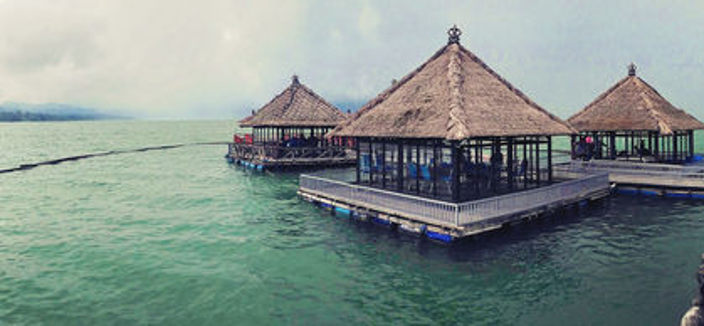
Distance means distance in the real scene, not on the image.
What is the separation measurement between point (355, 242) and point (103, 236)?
39.7 feet

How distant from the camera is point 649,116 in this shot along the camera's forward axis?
109 ft

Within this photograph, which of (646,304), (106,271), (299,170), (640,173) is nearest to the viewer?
(646,304)

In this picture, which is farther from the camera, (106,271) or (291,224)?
(291,224)

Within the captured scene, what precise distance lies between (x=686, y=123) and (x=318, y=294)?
31.9 meters

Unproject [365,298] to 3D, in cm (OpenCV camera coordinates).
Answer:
(39, 385, 1455)

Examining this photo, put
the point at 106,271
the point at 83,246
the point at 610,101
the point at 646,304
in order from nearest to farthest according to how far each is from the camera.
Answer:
1. the point at 646,304
2. the point at 106,271
3. the point at 83,246
4. the point at 610,101

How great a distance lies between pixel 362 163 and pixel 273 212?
6.09m

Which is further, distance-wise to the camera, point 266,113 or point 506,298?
point 266,113

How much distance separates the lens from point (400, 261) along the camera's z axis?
17855 millimetres

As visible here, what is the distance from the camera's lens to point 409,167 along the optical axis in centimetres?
2692

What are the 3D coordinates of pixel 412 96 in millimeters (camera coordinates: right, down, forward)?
(2896, -3150, 24880)

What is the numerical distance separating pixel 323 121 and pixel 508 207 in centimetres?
2889

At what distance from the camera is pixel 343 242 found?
2078 cm

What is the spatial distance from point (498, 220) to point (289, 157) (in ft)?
101

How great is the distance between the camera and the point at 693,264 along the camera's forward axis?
17.1m

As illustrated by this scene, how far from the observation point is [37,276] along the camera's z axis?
58.5ft

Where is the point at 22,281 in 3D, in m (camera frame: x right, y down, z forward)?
(-11.04, 3.98, 17.29)

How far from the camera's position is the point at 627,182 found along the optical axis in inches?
1182

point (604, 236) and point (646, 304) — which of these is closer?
point (646, 304)

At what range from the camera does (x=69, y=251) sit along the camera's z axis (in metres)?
21.3

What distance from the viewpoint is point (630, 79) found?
122ft

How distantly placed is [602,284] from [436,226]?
6.01m
